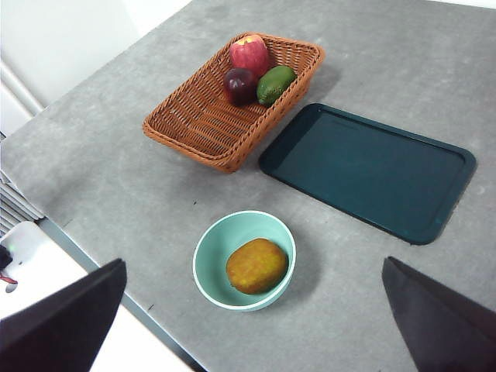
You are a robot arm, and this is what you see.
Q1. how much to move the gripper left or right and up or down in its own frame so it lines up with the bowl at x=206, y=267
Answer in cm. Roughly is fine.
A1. left by 6 centimeters, then down by 17 centimeters

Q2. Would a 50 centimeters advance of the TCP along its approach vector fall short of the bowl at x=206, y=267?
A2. nope

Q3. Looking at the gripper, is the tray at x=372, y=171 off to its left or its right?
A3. right

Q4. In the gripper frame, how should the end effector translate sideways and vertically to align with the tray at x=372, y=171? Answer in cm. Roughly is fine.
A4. right by 16 centimeters, then down by 9 centimeters

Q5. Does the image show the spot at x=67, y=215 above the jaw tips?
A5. yep

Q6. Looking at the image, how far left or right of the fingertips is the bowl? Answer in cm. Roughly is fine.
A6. left by 6 centimeters

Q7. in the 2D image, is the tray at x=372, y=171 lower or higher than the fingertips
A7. higher

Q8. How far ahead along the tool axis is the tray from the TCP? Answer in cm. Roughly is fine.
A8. 36 centimeters

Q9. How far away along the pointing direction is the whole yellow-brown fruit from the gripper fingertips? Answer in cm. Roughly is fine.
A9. 23 centimeters

